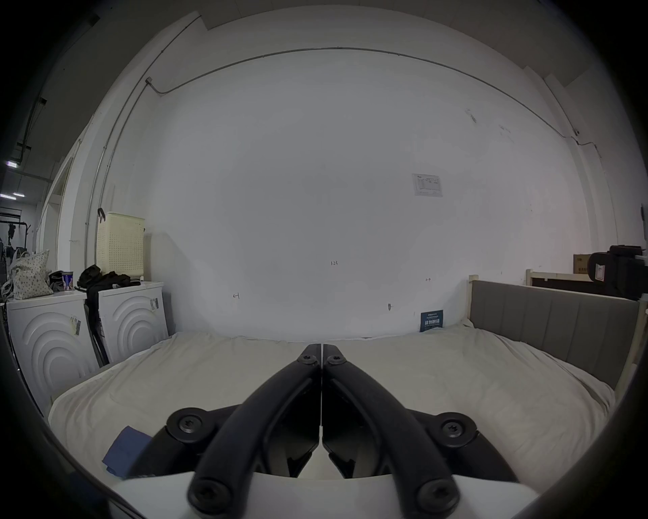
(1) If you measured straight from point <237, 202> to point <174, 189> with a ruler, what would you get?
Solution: 673 mm
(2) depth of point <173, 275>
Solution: 1186 mm
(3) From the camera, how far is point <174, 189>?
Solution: 1191 mm
